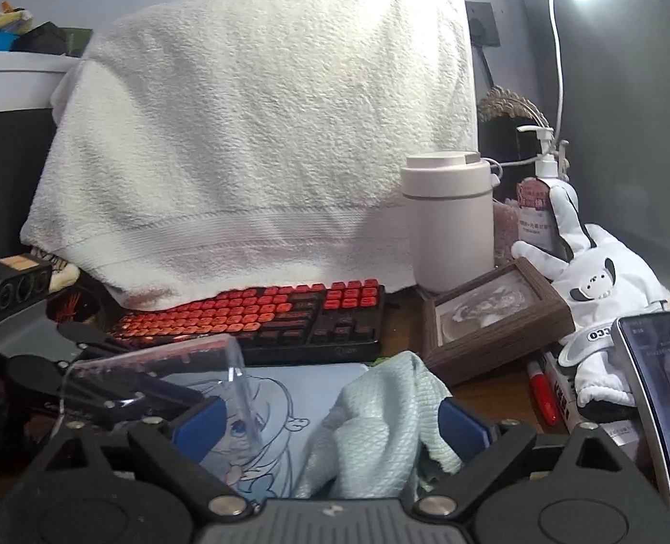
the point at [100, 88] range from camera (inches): 14
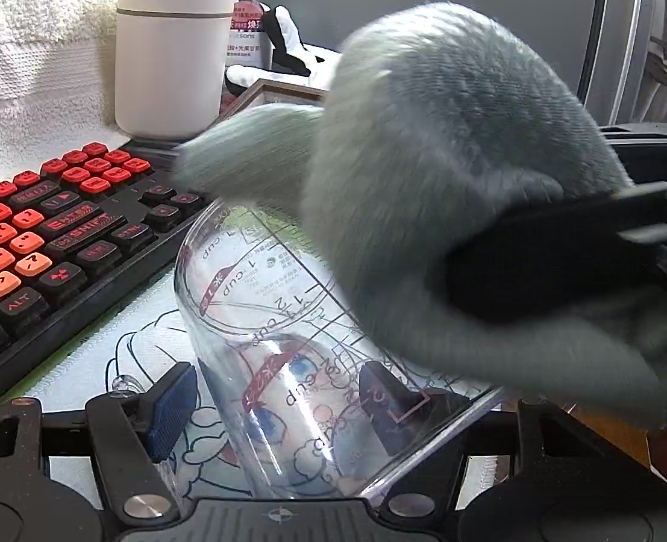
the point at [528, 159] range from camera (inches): 3
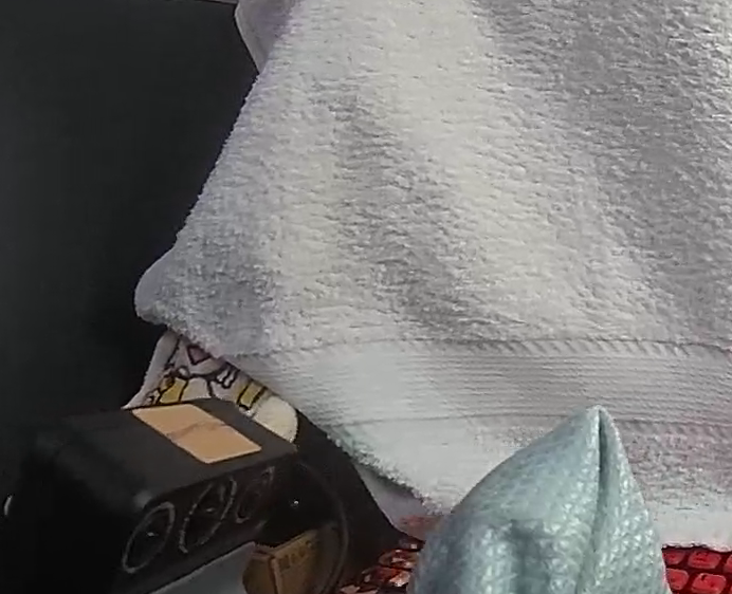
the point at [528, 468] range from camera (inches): 5
